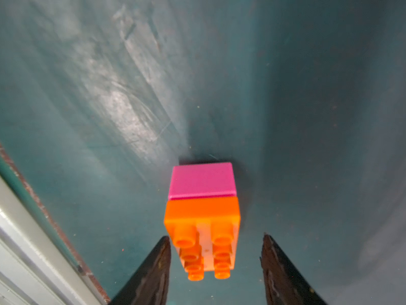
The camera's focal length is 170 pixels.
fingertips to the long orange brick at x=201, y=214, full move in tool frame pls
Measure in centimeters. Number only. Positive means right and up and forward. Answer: -0.8, 3.4, -0.9
